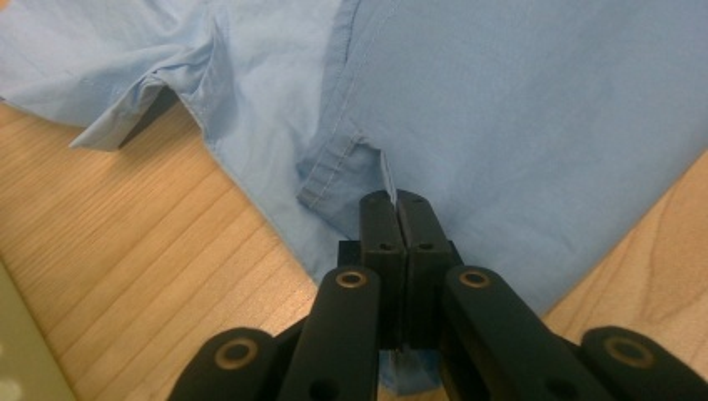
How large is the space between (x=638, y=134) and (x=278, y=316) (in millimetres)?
113

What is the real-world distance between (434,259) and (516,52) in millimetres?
74

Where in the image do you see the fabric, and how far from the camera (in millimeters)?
[501, 107], 104 millimeters

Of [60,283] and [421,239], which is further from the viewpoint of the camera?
[60,283]

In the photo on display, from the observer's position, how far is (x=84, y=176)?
5.58 inches

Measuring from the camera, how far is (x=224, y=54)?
0.126 metres

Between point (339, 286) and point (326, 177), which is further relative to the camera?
point (326, 177)

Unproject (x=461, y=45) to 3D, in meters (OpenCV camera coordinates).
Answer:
(0.035, -0.050, 0.116)

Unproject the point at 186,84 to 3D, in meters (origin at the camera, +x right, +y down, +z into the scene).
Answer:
(-0.048, -0.033, 0.103)

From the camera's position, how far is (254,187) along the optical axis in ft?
0.372

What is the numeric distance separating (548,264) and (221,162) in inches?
4.02

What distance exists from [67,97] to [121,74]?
1.13 inches

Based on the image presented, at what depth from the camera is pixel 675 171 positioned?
9.8 cm

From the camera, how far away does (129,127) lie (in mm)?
132

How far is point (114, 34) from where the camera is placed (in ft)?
0.533

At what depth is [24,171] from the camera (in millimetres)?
147

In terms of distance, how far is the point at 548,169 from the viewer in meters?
0.095
